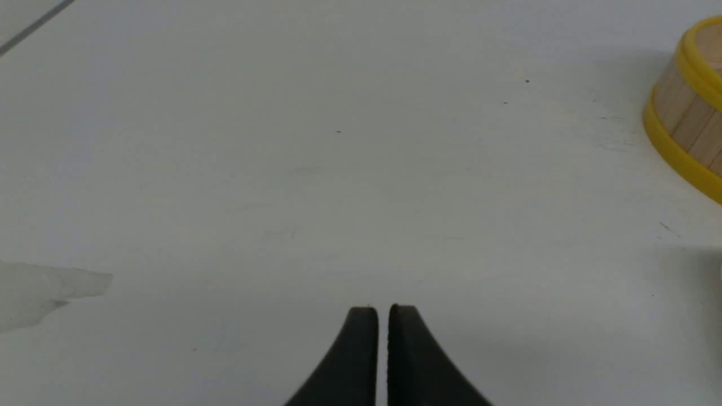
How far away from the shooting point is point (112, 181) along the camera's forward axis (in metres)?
0.300

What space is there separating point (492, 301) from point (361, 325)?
6.83 inches

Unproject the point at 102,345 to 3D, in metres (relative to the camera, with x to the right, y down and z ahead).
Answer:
(-0.115, 0.060, 0.225)

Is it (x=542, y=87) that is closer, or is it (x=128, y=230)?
(x=128, y=230)

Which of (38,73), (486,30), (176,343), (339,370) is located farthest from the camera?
(486,30)

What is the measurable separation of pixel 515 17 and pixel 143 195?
1.368 ft

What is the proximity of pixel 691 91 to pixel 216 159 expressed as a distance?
318mm

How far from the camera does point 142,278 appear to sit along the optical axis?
0.252 m

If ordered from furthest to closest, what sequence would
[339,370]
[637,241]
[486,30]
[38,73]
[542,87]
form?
[486,30] → [542,87] → [38,73] → [637,241] → [339,370]

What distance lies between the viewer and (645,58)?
1.600 feet

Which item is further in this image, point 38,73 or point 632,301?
point 38,73

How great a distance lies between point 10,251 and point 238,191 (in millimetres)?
118

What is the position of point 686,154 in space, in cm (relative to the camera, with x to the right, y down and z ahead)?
(22.1, -3.7, 35.0)

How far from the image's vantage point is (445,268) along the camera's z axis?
10.83 inches

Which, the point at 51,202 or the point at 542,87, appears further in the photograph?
the point at 542,87

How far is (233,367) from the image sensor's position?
224 mm

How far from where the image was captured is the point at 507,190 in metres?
0.327

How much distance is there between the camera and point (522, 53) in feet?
1.548

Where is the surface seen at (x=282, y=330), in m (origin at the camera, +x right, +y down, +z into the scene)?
(-0.038, 0.057, 0.239)

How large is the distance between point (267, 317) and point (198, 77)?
0.742 feet

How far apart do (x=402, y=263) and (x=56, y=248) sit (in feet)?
0.585

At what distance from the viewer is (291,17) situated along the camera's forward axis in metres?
0.482

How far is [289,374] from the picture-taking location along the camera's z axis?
0.733 ft
